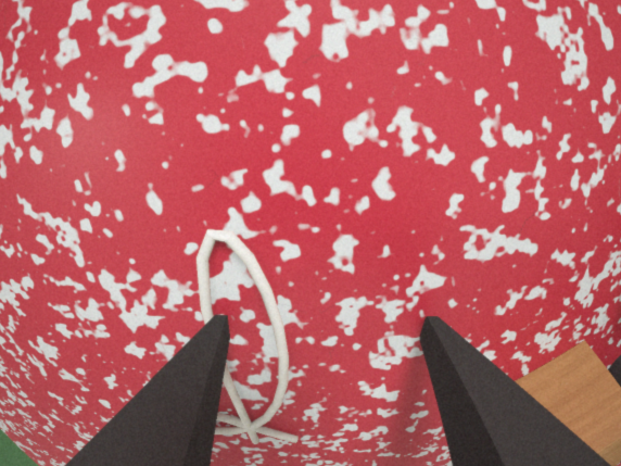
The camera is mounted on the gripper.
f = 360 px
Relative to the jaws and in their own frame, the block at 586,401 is 0.112 m to the right, 0.032 m down and 0.027 m back.
